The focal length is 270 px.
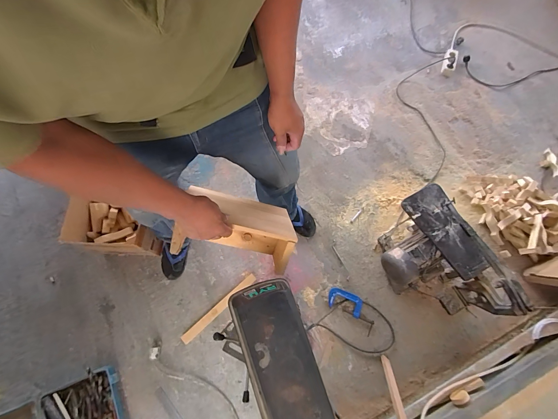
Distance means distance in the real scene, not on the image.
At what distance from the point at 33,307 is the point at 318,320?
1173mm

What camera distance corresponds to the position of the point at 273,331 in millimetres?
549

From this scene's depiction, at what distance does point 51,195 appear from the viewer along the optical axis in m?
1.262

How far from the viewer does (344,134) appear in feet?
4.555

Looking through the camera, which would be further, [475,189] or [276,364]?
[475,189]

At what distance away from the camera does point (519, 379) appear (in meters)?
0.865

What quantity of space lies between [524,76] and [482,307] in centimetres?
131.3

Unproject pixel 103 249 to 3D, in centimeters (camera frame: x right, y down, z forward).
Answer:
(-70.8, 16.3, 110.2)

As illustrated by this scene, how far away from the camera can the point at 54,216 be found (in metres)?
1.243

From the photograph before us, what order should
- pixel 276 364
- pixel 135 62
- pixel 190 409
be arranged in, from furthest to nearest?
pixel 190 409 → pixel 276 364 → pixel 135 62

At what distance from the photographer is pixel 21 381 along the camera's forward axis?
1.040 metres

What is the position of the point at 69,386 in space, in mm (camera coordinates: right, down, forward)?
(-785, 663, 1023)

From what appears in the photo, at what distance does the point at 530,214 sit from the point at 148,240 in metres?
1.557

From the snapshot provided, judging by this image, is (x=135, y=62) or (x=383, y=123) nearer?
(x=135, y=62)

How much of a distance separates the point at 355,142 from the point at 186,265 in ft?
3.258

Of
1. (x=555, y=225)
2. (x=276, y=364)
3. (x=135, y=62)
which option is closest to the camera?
(x=135, y=62)

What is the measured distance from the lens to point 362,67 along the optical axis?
1530mm

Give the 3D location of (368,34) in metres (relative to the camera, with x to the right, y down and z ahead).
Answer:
(0.521, -1.024, 1.597)

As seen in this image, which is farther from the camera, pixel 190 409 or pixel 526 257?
pixel 526 257

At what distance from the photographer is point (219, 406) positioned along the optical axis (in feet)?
3.320

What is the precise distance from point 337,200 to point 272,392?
0.902 metres

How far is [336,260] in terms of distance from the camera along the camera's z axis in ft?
3.870

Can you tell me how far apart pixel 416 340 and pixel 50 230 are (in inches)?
64.30
